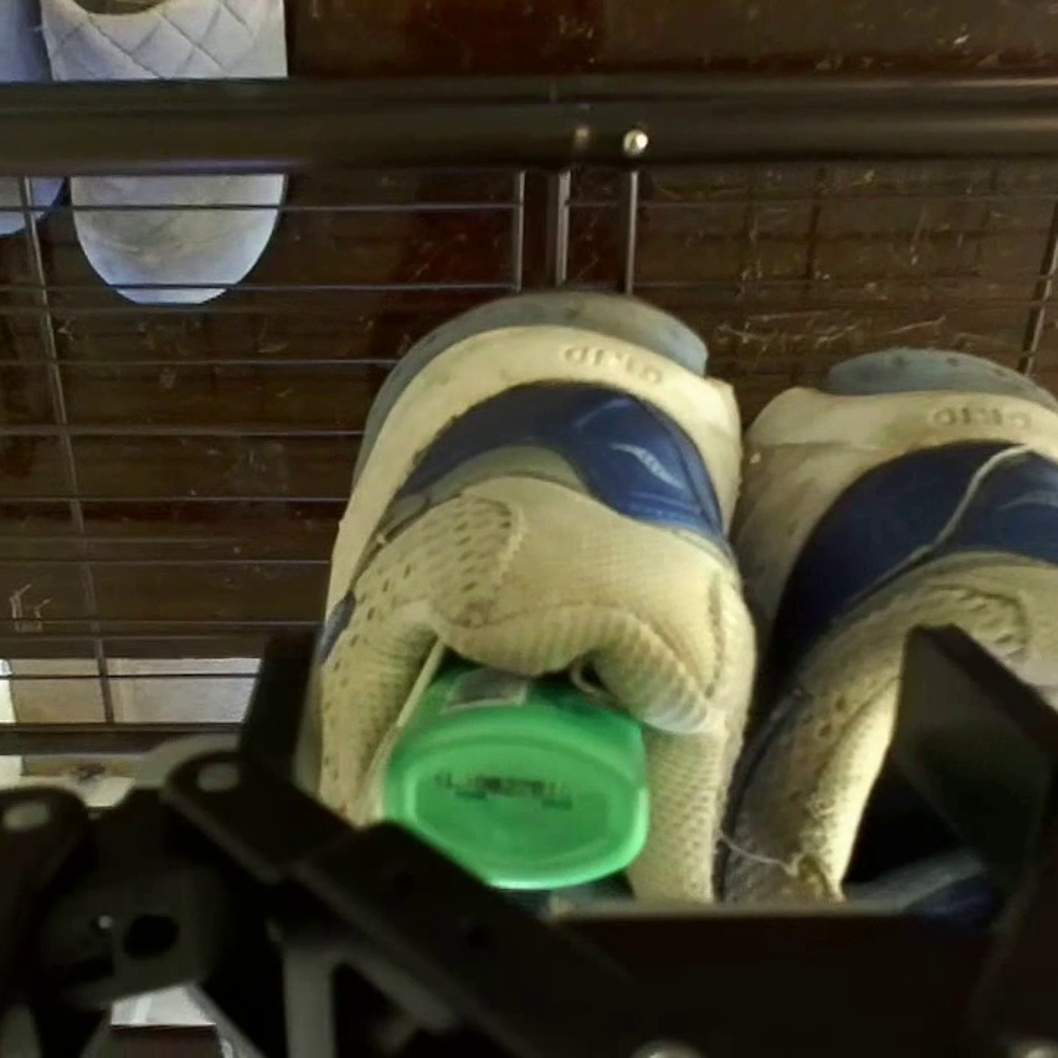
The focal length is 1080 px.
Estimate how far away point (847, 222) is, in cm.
56.2
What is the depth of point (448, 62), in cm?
51.8
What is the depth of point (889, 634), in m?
0.198
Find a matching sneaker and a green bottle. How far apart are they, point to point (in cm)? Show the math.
Matching sneaker: at (553, 509), depth ≈ 17.6 cm
Green bottle: at (513, 783), depth ≈ 15.8 cm
Gap across the image ≈ 4.2 cm
Depth gap = 17.6 - 15.8 = 1.8 cm
Distance = sqrt(gap across the image^2 + depth gap^2) = sqrt(4.2^2 + 1.8^2) = 4.6 cm
